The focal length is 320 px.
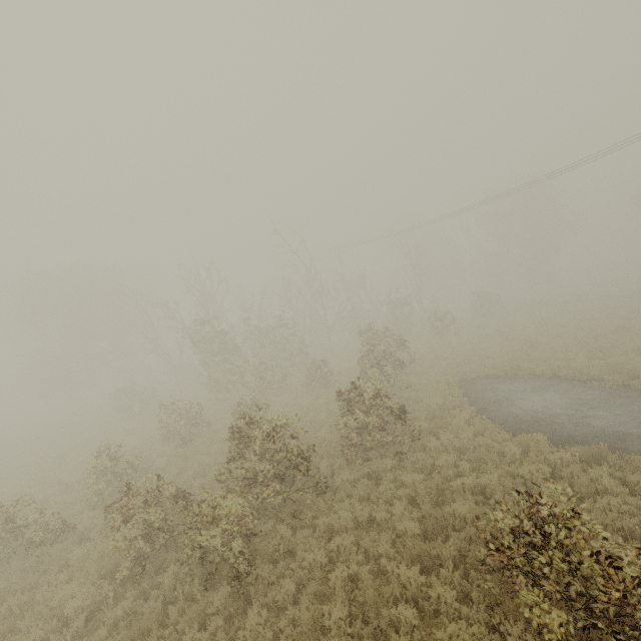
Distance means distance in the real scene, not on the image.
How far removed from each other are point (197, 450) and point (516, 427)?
527 inches

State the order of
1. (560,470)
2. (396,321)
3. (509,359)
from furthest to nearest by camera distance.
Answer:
(396,321)
(509,359)
(560,470)

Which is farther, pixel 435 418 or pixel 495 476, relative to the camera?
pixel 435 418

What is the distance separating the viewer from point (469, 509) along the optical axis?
7605 millimetres

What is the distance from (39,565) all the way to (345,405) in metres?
9.88

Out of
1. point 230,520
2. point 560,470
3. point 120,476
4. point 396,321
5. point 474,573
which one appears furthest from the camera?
point 396,321

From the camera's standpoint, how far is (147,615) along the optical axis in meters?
6.68

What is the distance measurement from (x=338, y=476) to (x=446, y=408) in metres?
6.22

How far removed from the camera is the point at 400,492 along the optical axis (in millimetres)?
9008

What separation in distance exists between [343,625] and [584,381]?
14.5 m

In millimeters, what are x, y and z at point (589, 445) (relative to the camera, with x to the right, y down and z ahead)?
(8240, 3821, 9820)

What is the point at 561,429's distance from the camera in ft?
36.2

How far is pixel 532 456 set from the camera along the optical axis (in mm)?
9000

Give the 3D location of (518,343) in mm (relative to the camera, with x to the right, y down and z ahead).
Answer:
(12922, 1472, 20938)

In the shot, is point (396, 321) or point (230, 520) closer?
point (230, 520)

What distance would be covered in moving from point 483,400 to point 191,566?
42.1ft

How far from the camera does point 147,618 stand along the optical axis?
6.50 m

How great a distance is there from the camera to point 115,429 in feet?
71.3

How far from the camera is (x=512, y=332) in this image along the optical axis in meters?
24.2

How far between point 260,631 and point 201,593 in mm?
2002

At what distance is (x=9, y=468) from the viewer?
19031 mm

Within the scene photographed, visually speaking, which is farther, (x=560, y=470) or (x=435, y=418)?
(x=435, y=418)
